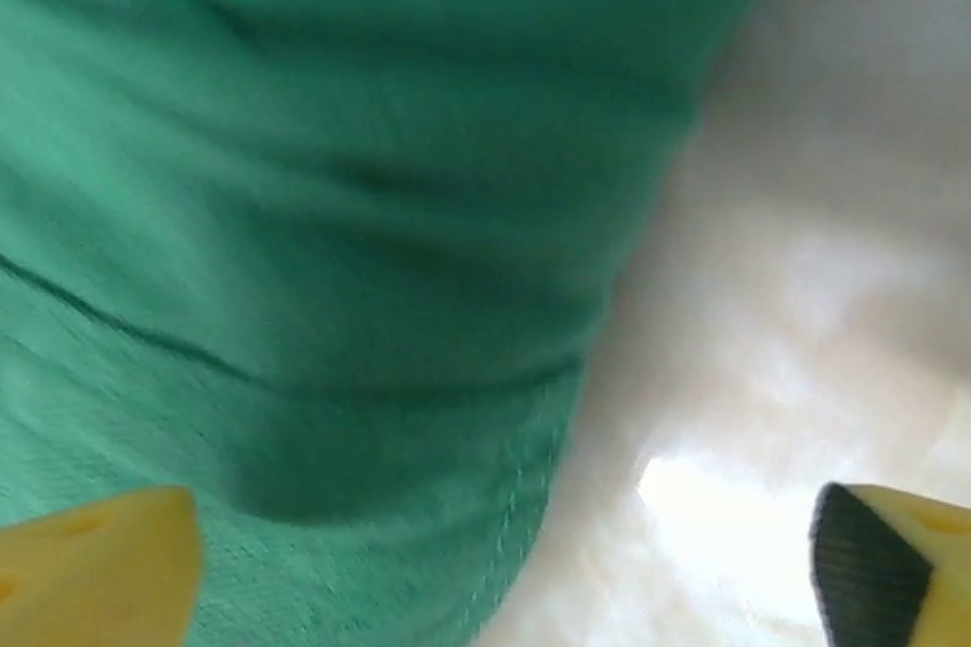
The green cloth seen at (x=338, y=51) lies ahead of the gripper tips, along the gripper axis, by 0.9 inches.
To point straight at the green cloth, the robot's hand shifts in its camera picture up.
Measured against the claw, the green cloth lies left.
